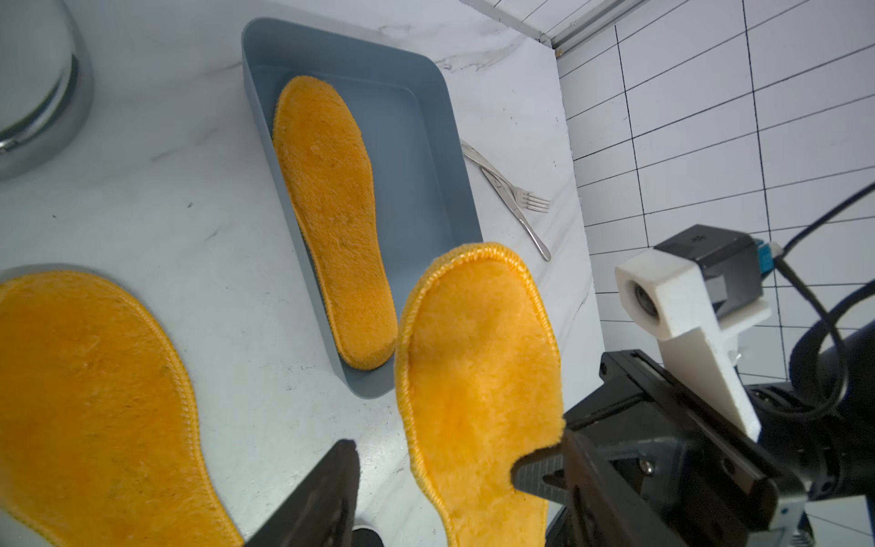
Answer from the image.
Question: Measured from the camera, what are the coordinates of the fuzzy orange insole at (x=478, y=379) along x forward, y left, z up? Please use centimetres.
Answer: (14.1, -1.4, -4.5)

